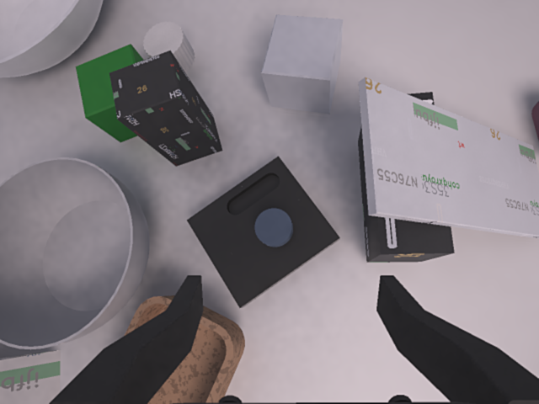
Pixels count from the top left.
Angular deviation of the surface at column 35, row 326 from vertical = 22°
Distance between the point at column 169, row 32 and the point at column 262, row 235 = 17.3 centimeters
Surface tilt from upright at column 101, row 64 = 90°
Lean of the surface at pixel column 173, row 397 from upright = 90°
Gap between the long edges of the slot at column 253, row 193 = 1.3 centimeters
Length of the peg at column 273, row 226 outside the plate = 0.9 centimeters
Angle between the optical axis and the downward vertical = 17°
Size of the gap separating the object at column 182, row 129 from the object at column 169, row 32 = 4.6 centimeters
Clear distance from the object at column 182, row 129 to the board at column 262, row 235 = 3.2 centimeters
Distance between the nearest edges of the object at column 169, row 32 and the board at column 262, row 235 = 11.0 centimeters
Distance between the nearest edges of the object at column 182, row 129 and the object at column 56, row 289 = 2.9 centimeters
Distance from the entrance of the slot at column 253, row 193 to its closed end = 0.5 centimeters
